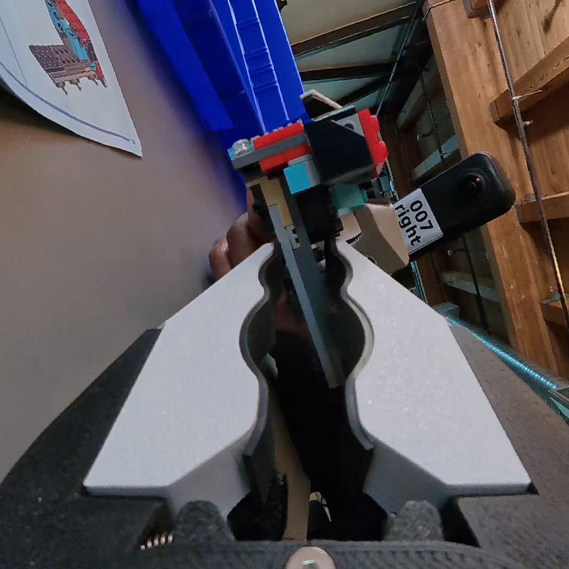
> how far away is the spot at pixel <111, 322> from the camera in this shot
16.0 centimetres
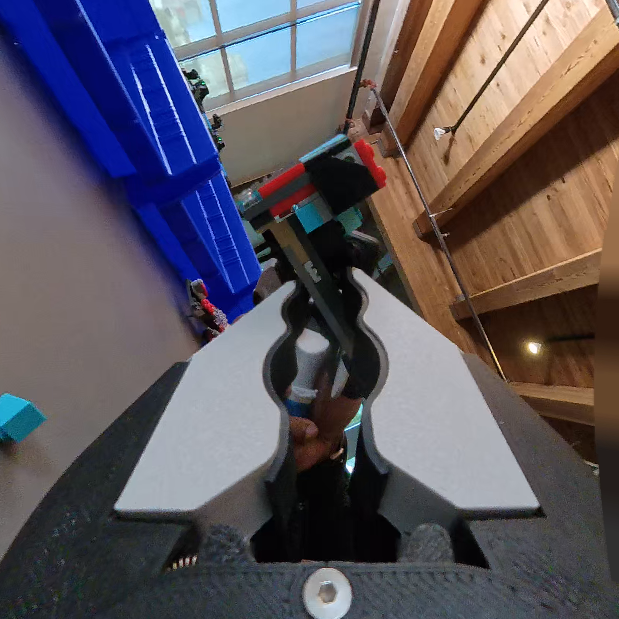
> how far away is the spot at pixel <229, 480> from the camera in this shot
6.7 centimetres
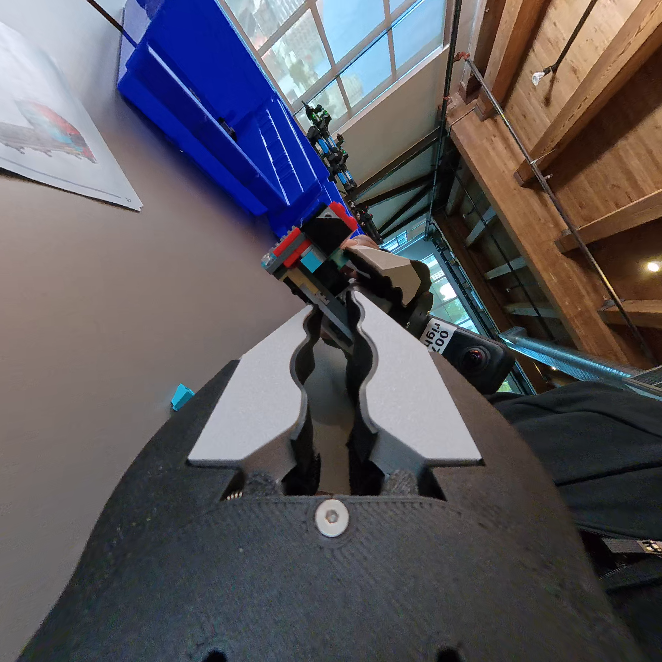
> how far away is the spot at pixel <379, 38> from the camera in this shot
302.8 centimetres
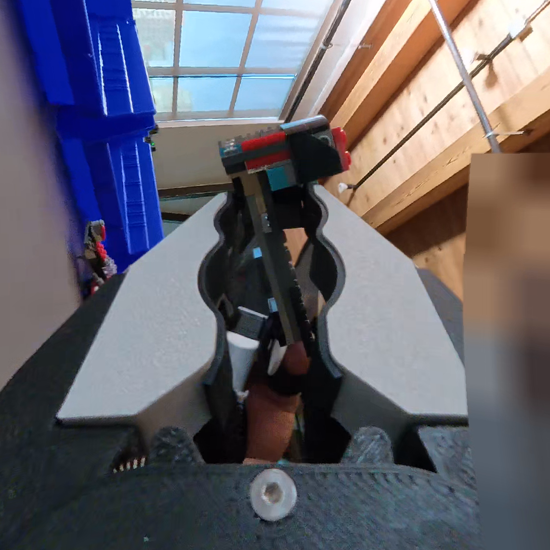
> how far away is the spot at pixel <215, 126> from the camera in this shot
462.4 centimetres
